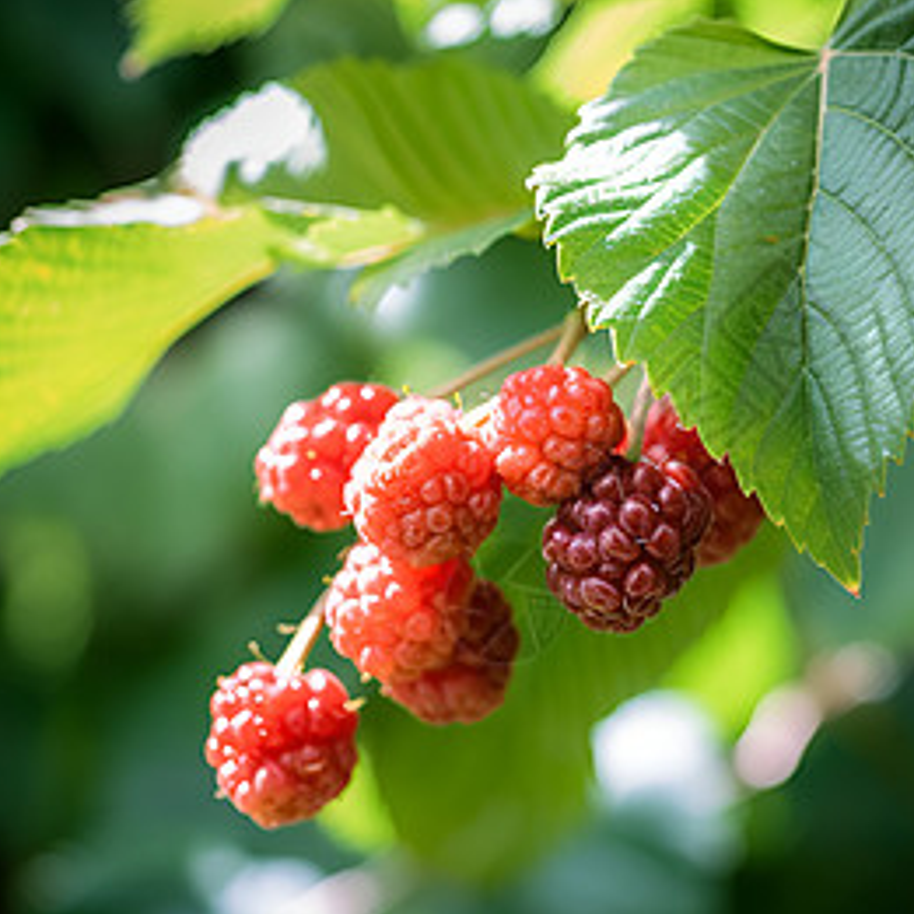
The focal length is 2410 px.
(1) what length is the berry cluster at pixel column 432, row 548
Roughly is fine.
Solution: Roughly 0.07 m.
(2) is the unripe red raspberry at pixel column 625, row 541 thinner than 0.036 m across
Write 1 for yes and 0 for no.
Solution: 1
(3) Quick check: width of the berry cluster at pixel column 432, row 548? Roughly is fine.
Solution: Roughly 0.04 m.
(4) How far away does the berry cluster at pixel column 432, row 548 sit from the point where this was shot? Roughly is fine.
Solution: Roughly 0.27 m.
